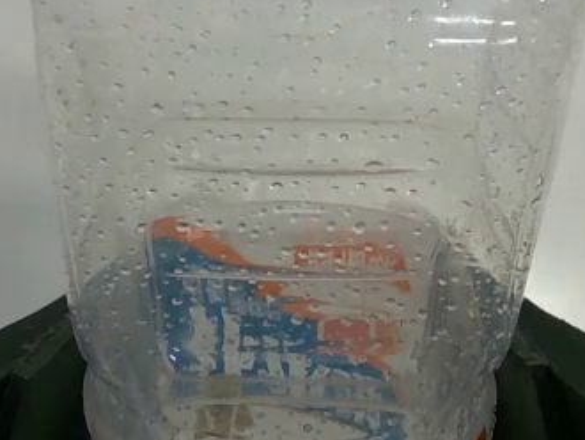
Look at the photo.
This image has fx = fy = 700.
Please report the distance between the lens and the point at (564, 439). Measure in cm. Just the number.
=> 7.3
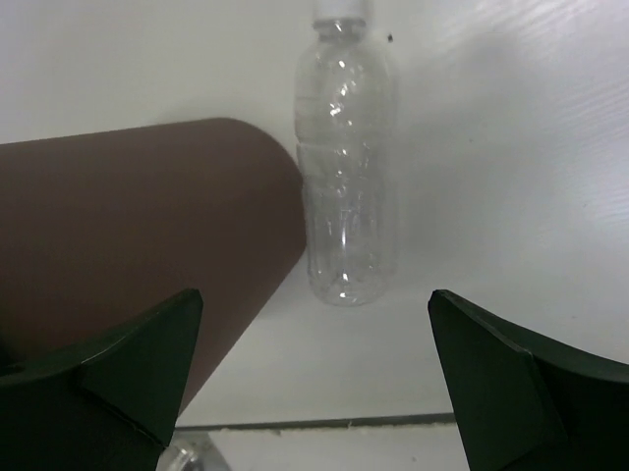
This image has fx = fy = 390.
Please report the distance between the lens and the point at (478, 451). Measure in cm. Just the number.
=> 10.6
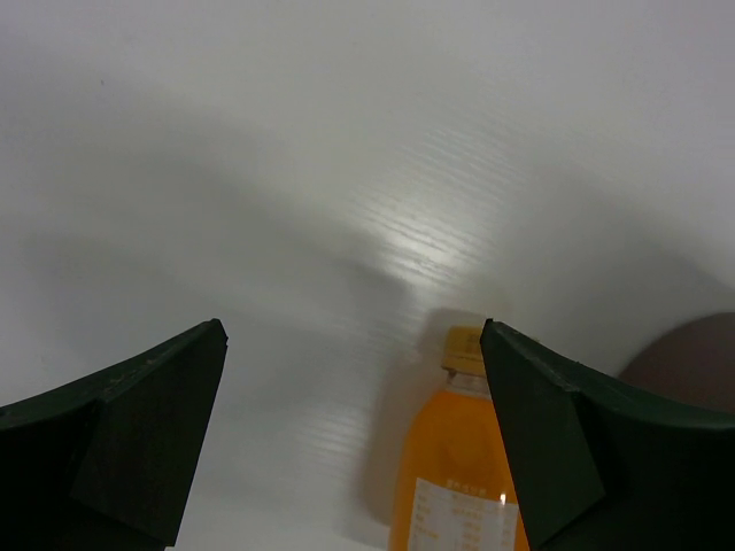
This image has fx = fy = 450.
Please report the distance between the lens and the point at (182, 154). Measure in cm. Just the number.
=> 18.5
